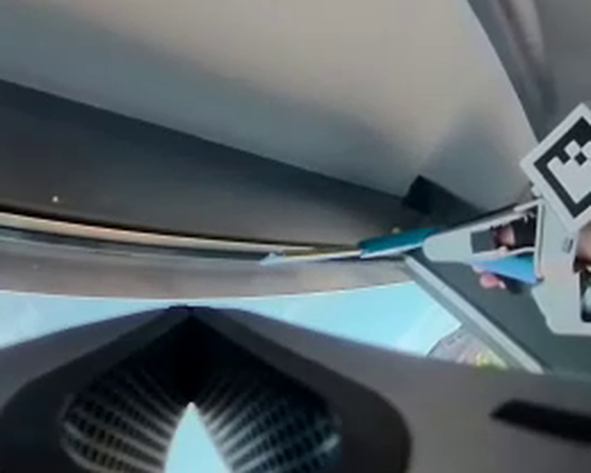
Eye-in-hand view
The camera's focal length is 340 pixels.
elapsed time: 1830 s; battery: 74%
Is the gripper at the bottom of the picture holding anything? No, I can't see anything held between the dark fingers at the bottom.
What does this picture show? It's a wide-angle close-up of dark and pale surfaces, with dark ribbed gripper fingers at the bottom and a light-coloured device with a black-and-white square marker on the right.
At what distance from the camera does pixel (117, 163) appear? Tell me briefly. 22.2 cm.
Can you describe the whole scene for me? A pale panel fills the top of the view, with a dark band and a thin light strip curving beneath it. Dark gripper fingers with a ribbed, mesh-like texture sit at the bottom against a light blue background. On the right, a light-coloured device carries a black-and-white patterned marker, and a slim teal piece points out from it to the left.
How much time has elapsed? The elapsed time is 1830 s.
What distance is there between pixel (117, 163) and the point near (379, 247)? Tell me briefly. Straight line: 26.4 cm.
